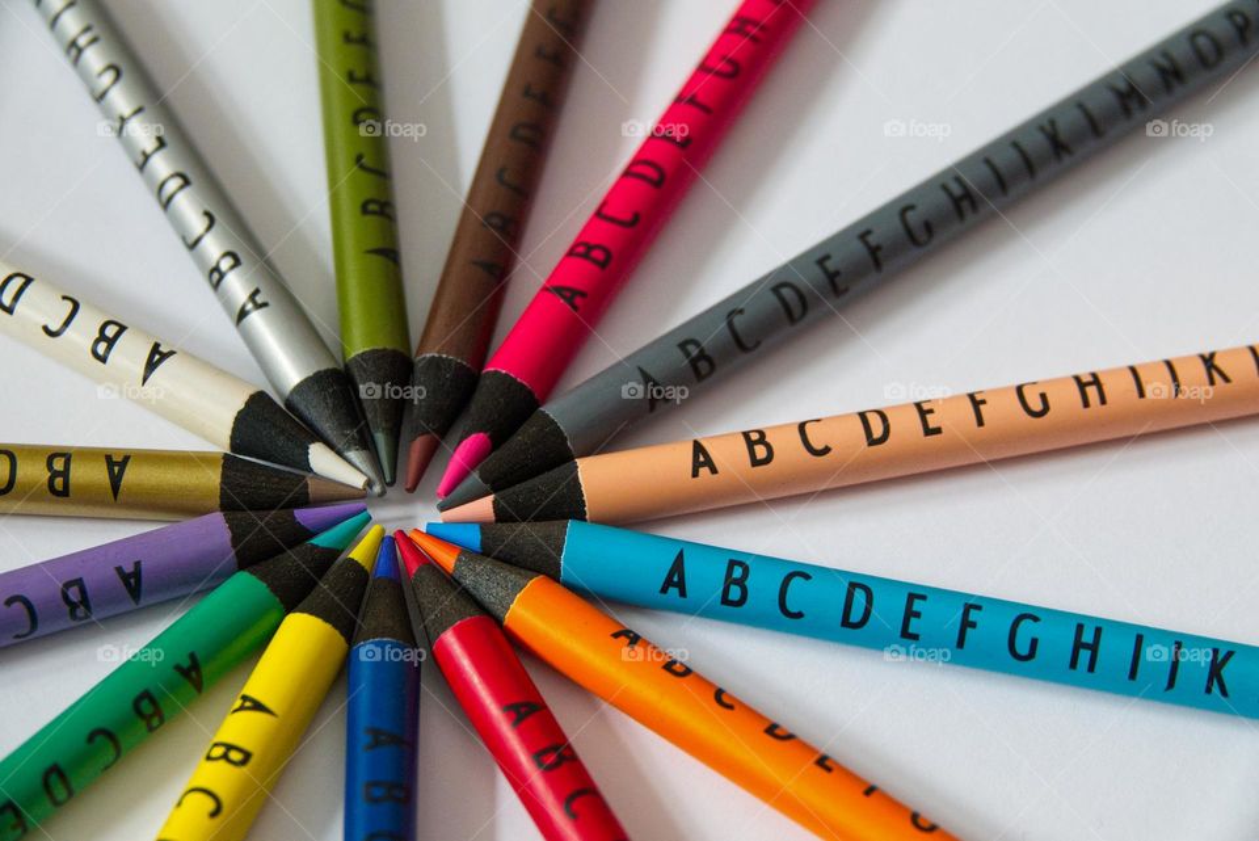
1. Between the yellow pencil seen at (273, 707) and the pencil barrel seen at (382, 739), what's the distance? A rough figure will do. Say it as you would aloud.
One centimetre
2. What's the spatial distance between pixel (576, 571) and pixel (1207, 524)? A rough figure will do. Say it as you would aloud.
Seven centimetres
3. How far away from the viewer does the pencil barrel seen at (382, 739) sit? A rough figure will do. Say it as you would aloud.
Nineteen centimetres
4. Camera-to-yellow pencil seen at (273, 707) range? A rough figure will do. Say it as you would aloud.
Nineteen centimetres
